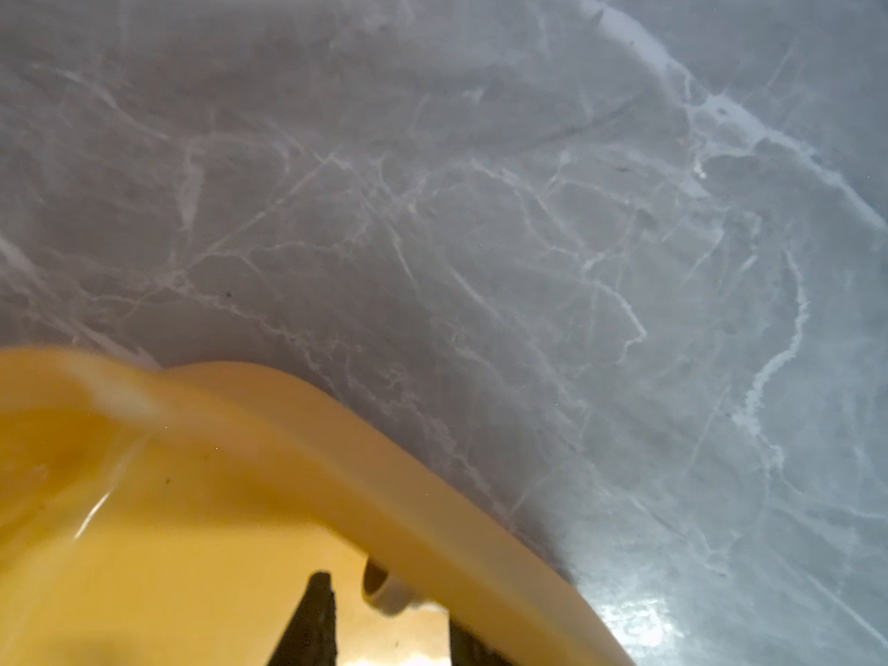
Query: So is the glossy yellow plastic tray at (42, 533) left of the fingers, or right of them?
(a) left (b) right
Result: a
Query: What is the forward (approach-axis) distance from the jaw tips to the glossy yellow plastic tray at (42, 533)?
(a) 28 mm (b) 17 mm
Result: b
